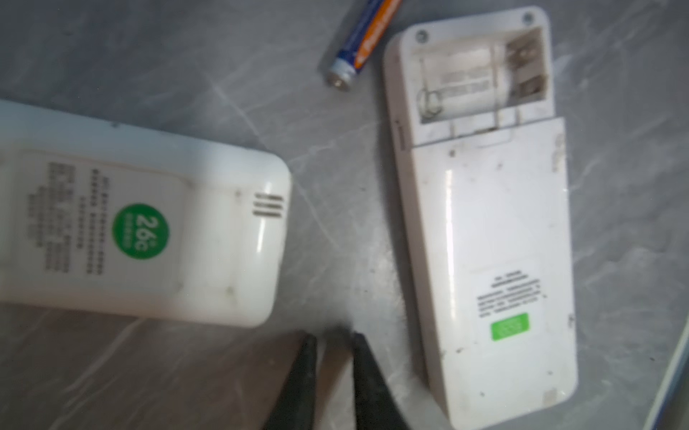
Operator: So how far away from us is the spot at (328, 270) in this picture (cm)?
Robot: 9 cm.
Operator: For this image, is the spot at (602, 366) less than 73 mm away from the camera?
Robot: No.
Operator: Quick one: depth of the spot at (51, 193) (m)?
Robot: 0.07 m.
